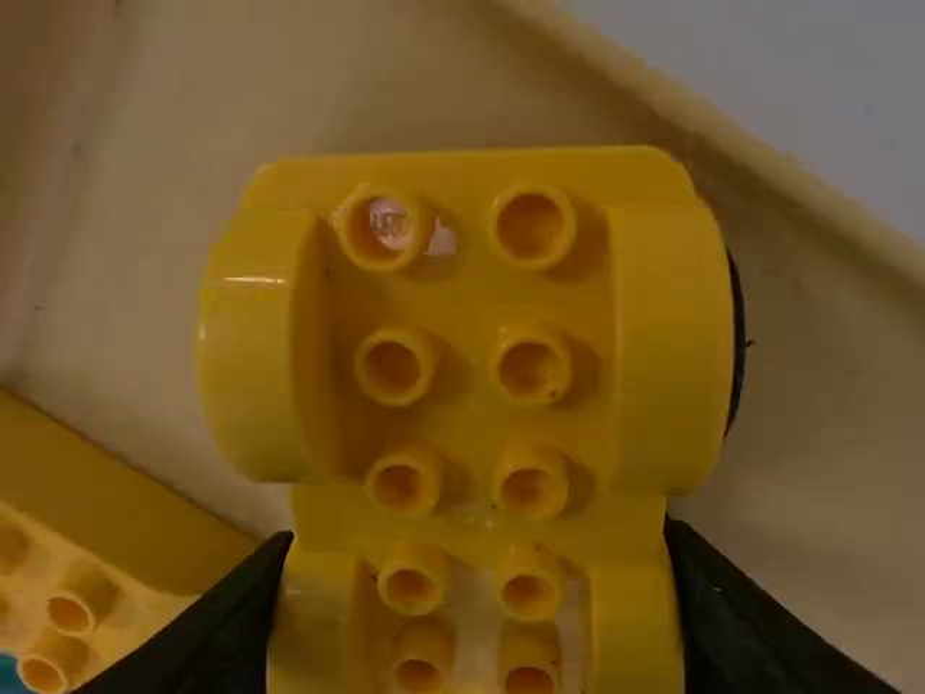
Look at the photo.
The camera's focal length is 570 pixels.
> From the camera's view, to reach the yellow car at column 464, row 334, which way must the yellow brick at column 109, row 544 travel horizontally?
right
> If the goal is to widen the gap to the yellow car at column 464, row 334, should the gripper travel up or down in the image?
down
